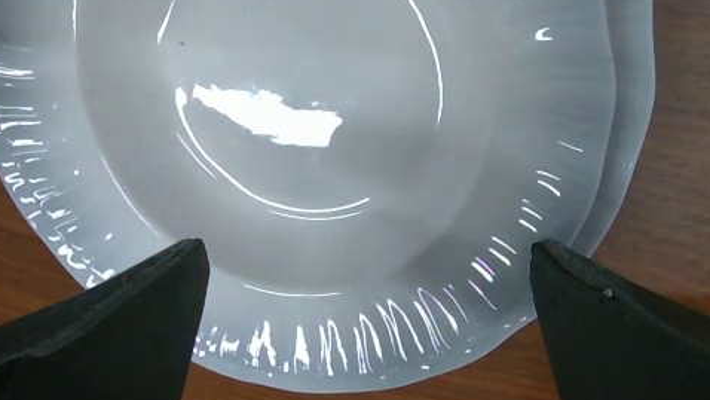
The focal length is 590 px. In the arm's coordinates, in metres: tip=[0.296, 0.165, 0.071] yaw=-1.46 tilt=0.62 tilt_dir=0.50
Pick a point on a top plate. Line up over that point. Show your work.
Top plate: at (391, 142)
Where the gripper would land: (396, 207)
Offset right in the picture: about -0.003 m
Offset up in the picture: about 0.018 m
Picture right, in the arm's axes = (cos(yaw), sin(yaw)) = (cos(-1.46), sin(-1.46)) = (0.111, -0.994)
Picture up, in the arm's axes = (-sin(yaw), cos(yaw)) = (0.994, 0.111)
Move = offset right * picture right + offset up * picture up = -0.003 * (0.111, -0.994) + 0.018 * (0.994, 0.111) = (0.018, 0.005) m
Goal = tip + move = (0.296, 0.165) + (0.018, 0.005) = (0.314, 0.170) m
Length of the move = sqrt(0.018^2 + 0.005^2) = 0.019 m
Lined up before moving (within 0.02 m)? 0.019 < 0.02, so yes
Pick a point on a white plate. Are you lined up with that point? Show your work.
White plate: at (400, 372)
Where the gripper would land: (396, 207)
Offset right in the picture: about 0.004 m
Offset up in the picture: about -0.051 m
Picture right, in the arm's axes = (cos(yaw), sin(yaw)) = (cos(-1.46), sin(-1.46)) = (0.111, -0.994)
Picture up, in the arm's axes = (-sin(yaw), cos(yaw)) = (0.994, 0.111)
Move = offset right * picture right + offset up * picture up = 0.004 * (0.111, -0.994) + (-0.051) * (0.994, 0.111) = (-0.050, -0.010) m
Goal = tip + move = (0.296, 0.165) + (-0.050, -0.010) = (0.246, 0.155) m
Length of the move = sqrt((-0.050)^2 + (-0.010)^2) = 0.051 m
Lined up (within 0.02 m)? 0.051 >= 0.02, so no
